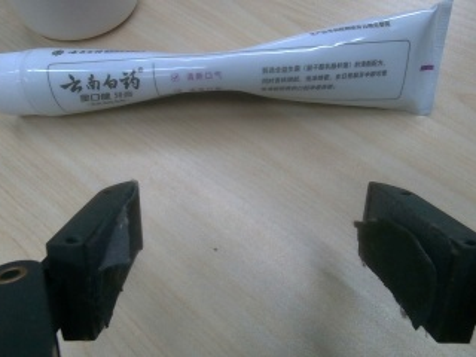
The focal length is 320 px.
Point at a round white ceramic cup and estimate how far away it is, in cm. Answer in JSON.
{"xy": [63, 18], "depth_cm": 16.6}
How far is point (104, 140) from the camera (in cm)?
14.9
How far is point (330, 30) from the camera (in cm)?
13.1
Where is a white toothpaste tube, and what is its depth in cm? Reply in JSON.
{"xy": [362, 63], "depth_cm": 13.1}
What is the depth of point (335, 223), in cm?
12.8
